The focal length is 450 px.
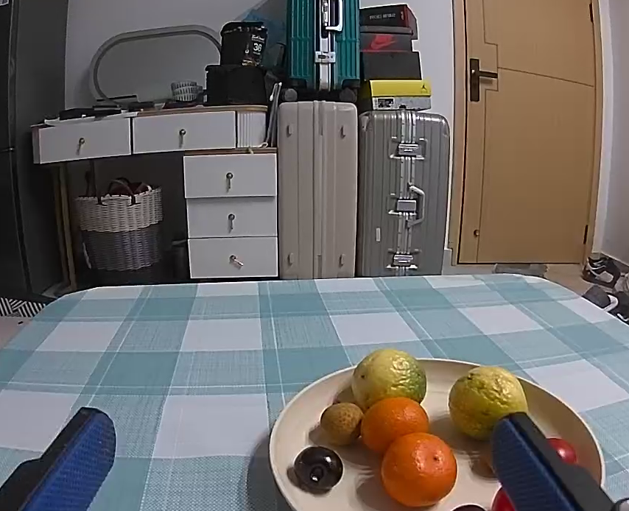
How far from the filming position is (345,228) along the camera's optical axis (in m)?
1.721

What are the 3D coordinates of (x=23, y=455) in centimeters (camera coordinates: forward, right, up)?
(23.4, -19.4, -13.1)

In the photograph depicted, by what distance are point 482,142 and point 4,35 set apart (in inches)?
89.83

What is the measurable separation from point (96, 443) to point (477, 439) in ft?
0.783

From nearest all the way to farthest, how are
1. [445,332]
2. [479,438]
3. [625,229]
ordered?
[479,438] < [445,332] < [625,229]

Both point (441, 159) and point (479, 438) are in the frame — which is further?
point (441, 159)

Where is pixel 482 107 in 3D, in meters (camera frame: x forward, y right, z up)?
(2.120, 0.855, 0.765)

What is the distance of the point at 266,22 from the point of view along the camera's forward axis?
1.690 m

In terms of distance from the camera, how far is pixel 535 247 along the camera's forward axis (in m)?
2.338

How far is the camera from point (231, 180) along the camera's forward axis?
5.426 feet

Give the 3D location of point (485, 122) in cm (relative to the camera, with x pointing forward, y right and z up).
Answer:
(214.3, 87.7, 68.9)

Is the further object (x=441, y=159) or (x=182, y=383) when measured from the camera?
(x=441, y=159)

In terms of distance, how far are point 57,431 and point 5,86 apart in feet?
5.796

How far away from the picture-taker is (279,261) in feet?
5.757

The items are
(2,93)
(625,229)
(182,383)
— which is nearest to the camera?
(182,383)

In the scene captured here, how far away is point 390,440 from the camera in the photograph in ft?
0.776

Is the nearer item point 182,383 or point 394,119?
point 182,383

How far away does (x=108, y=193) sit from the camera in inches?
69.69

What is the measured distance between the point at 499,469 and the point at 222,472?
0.194m

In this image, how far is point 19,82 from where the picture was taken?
4.870 feet

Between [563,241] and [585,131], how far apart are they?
65.2cm

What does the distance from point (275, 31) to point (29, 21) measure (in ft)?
3.542

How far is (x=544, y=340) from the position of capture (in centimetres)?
42.0
